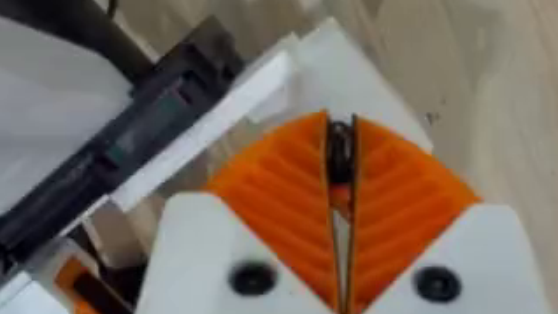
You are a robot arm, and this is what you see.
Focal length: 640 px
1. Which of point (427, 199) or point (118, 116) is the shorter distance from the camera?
point (427, 199)
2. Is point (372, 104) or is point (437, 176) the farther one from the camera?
point (372, 104)
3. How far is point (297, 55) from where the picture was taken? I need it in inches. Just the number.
7.6
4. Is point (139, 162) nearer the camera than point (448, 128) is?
yes
